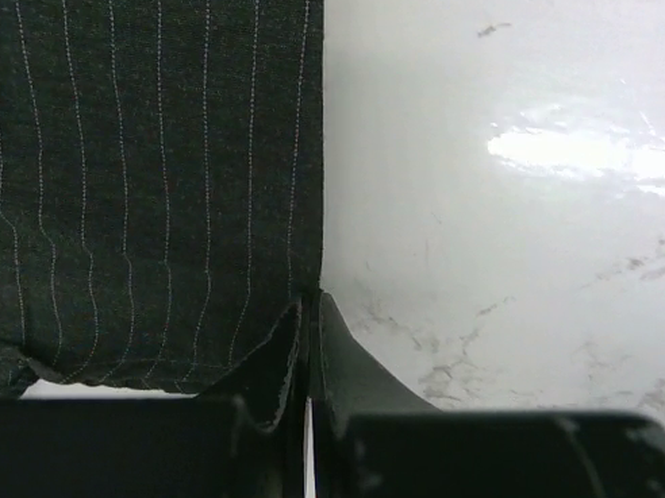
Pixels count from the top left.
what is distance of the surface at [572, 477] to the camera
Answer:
The camera is separated from the surface at [572, 477] by 0.031m.
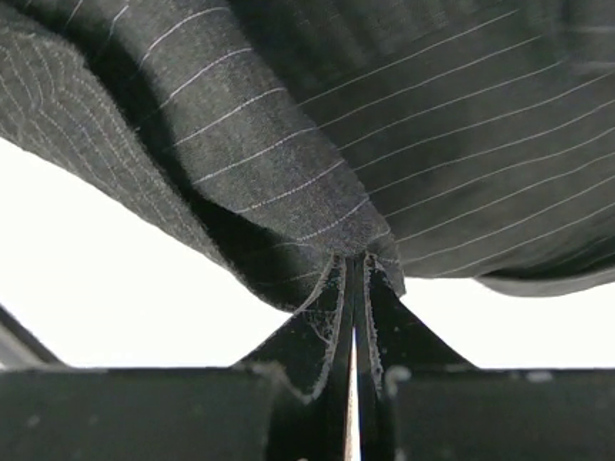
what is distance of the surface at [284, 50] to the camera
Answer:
The camera is separated from the surface at [284, 50] by 0.200m.
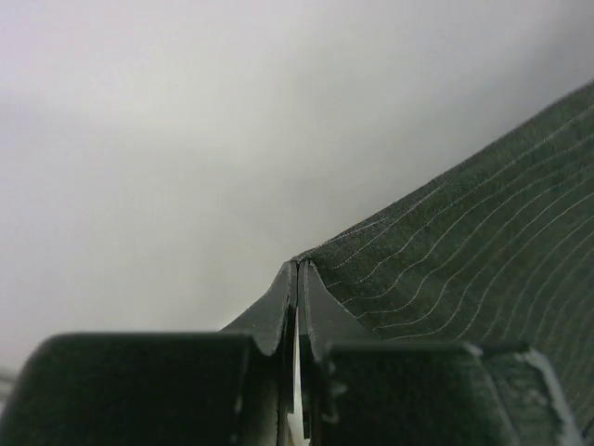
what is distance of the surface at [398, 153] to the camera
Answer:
The camera is separated from the surface at [398, 153] by 0.439m.
